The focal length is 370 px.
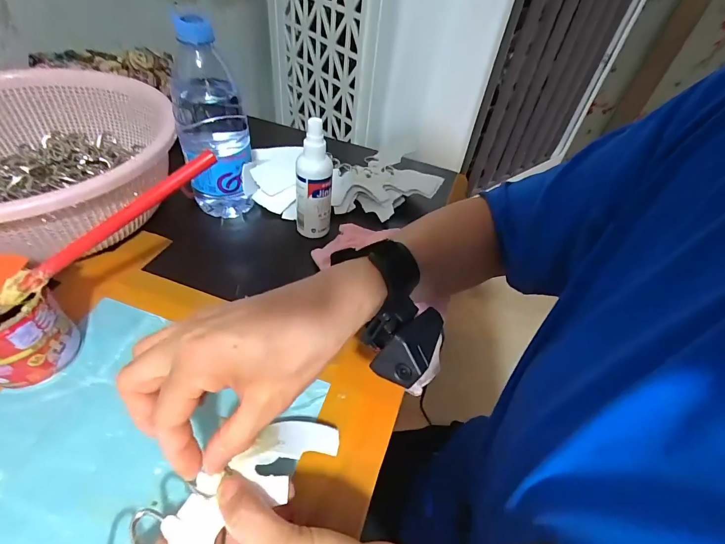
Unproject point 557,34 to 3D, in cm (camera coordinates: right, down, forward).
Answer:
(34.7, -42.3, 66.7)

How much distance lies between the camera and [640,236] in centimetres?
21.5

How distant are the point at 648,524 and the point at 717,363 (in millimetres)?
72

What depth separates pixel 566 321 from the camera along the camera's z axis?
253 mm

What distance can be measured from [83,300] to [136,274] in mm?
49

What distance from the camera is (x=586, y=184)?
25.7 centimetres

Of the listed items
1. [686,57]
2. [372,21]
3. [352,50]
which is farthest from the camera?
[686,57]

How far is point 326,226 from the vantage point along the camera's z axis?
436 millimetres

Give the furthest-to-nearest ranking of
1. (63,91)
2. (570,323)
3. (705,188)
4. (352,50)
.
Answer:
(352,50) > (63,91) > (570,323) > (705,188)

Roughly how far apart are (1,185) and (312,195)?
351 mm

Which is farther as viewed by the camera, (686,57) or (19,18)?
(686,57)

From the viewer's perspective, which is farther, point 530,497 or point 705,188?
point 530,497

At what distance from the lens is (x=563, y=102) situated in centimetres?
82.9

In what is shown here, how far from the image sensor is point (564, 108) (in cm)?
85.0

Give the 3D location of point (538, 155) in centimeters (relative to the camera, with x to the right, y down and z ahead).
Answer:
(44.7, -29.7, 94.9)

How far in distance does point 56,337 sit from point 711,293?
1.342ft

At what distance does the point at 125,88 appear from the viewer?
452 millimetres

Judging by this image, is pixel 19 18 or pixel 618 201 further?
pixel 19 18

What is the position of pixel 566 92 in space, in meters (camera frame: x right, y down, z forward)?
(0.438, -0.385, 0.804)

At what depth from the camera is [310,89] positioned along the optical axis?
820 mm

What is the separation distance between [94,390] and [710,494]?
37.1 cm

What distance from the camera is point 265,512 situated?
0.628ft

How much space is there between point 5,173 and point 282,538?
50.6cm
